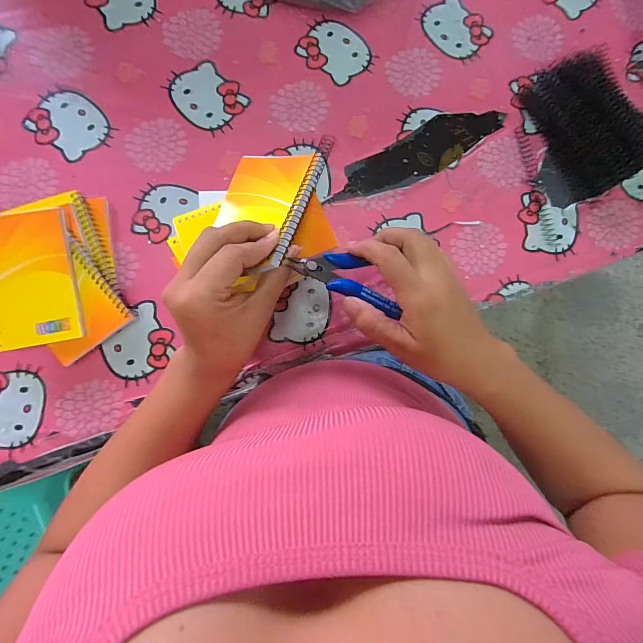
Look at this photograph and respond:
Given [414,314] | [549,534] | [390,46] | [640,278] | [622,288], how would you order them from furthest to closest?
[640,278] > [622,288] > [390,46] > [414,314] > [549,534]

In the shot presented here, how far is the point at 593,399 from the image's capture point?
50.65 inches

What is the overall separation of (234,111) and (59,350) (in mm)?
320

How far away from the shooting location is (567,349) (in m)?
1.293

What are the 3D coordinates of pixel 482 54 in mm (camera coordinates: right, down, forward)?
(204, -338, 417)

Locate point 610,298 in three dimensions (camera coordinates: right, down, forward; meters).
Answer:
(1.058, -0.089, 1.227)

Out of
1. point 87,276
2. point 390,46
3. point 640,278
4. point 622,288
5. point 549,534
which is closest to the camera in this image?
point 549,534

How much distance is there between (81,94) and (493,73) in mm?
493

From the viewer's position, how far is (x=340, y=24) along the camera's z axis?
0.415m

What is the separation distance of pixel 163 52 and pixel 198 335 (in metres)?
0.385

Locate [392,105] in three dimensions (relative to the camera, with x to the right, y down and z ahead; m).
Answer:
(0.088, -0.265, 0.413)

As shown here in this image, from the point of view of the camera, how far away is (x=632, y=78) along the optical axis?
41.7 cm

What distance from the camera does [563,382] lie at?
4.320 ft

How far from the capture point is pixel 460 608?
0.130 metres

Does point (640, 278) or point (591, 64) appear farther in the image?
point (640, 278)

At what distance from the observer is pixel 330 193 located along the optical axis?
0.407 m

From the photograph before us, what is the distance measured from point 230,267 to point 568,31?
0.541 meters

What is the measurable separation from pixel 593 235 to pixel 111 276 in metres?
0.558

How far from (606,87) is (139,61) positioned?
1.802ft

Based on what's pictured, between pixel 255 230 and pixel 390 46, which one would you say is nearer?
pixel 255 230

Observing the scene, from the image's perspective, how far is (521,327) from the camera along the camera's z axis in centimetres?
131.4

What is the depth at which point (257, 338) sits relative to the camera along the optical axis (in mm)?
268

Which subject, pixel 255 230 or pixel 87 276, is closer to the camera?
pixel 255 230
